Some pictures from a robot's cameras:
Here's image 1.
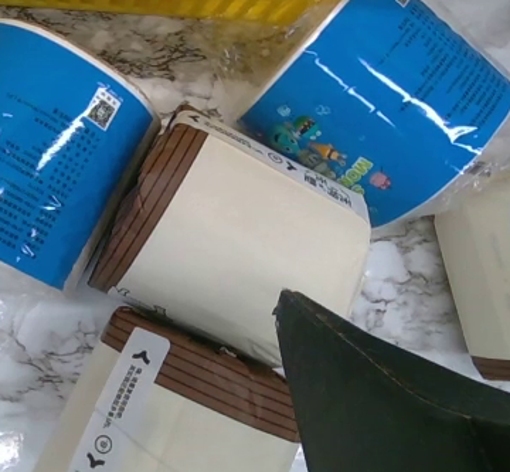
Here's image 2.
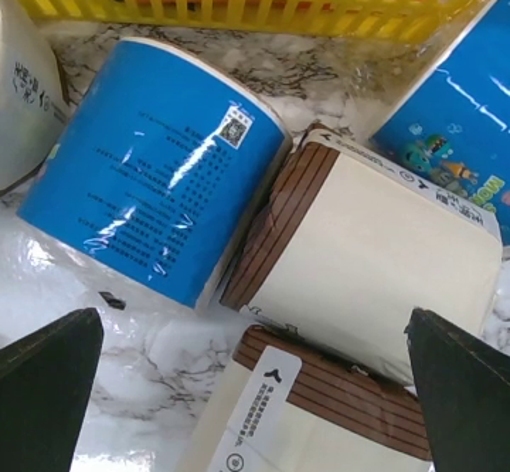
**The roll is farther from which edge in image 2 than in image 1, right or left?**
Left

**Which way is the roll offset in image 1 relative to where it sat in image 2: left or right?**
Left

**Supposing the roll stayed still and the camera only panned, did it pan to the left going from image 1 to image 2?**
Yes

